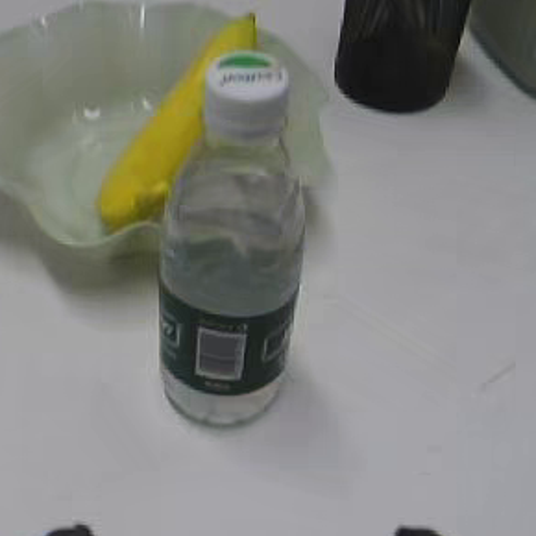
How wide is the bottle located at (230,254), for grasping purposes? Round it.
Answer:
Around 6 cm across.
